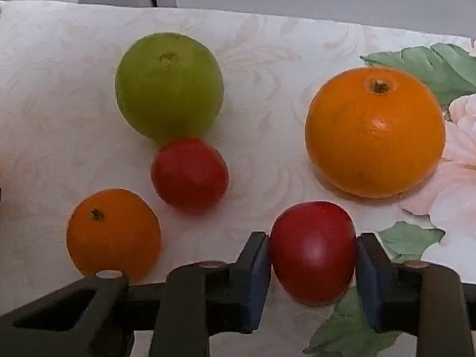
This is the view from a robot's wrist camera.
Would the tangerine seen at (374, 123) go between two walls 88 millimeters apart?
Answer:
Yes.
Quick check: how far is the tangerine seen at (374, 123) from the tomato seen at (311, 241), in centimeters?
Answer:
Approximately 6.0 centimeters.
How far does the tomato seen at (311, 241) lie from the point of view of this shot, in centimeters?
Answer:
Approximately 13.0 centimeters.
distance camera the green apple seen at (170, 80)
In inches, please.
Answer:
Approximately 7.7 inches.
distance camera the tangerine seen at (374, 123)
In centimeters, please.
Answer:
Approximately 17.3 centimeters.
